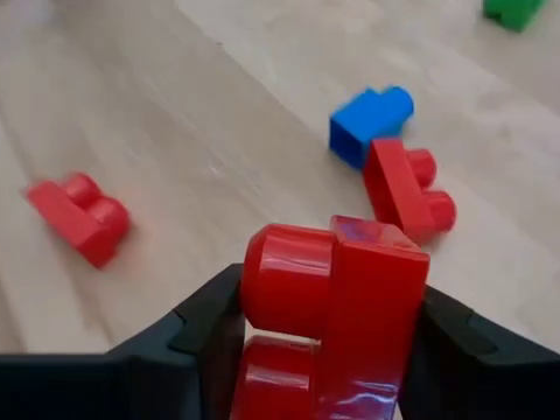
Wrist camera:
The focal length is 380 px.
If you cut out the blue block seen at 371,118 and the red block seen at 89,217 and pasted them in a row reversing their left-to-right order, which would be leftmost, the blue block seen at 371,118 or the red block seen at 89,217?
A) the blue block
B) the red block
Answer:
A)
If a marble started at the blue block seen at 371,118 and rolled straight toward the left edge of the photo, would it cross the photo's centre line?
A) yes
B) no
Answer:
A)
